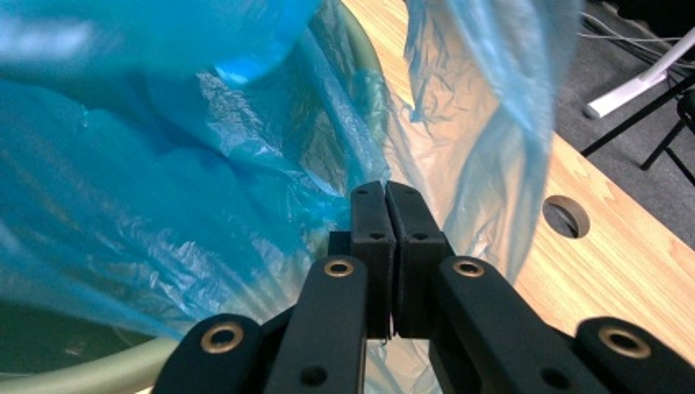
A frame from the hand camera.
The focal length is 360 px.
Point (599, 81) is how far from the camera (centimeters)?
Around 146.8 centimeters.

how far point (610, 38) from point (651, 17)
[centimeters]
Around 22.7 centimeters.

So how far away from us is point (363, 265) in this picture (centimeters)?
Around 7.4 centimeters.

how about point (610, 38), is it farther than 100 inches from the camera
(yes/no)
No.

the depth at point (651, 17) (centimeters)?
Around 161.6 centimeters.

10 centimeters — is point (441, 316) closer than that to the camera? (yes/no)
Yes.

